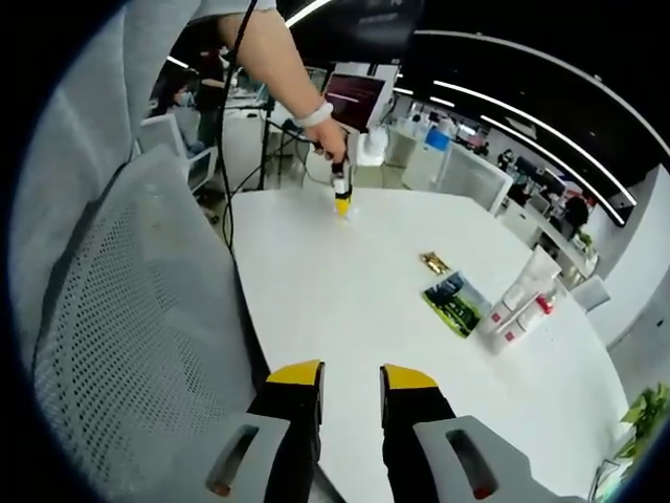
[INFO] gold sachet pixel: [434, 260]
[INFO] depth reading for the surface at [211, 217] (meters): 1.36
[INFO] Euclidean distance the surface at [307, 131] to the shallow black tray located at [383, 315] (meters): Shallow black tray not found
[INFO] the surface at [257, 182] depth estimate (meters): 1.68
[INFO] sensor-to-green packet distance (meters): 0.38
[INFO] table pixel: [345, 283]
